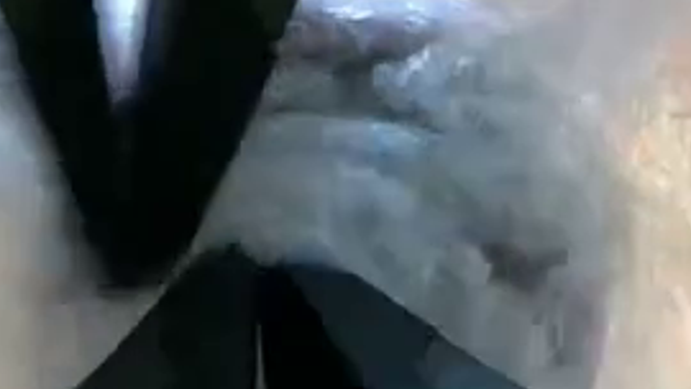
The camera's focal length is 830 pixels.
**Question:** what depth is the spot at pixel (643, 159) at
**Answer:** 0.227m

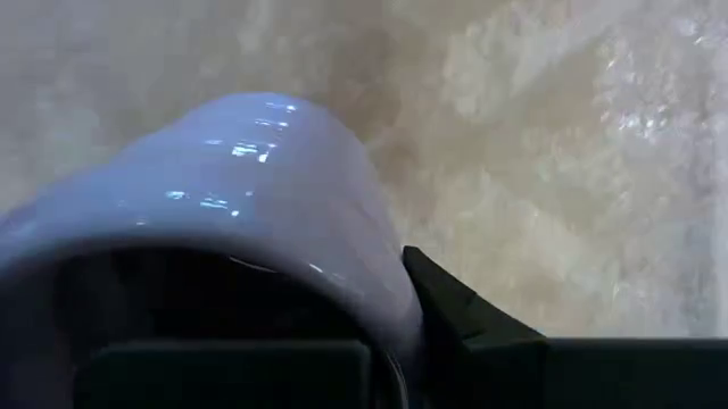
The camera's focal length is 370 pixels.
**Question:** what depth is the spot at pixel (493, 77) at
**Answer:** 0.158m

